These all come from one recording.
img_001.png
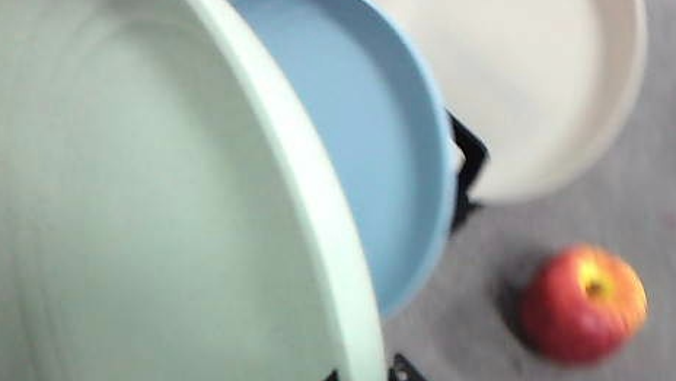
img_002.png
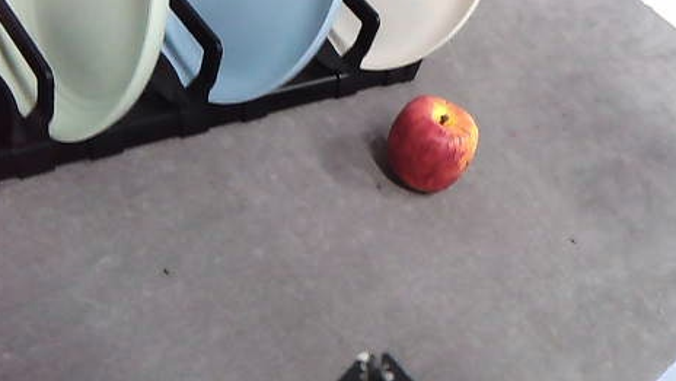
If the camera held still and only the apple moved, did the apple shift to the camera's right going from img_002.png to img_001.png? yes
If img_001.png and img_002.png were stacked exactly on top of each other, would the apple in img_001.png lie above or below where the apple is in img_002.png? below
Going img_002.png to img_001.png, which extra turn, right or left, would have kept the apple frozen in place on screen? right
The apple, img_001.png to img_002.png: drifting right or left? left
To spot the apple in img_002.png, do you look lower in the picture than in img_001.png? no
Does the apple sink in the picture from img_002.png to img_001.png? yes
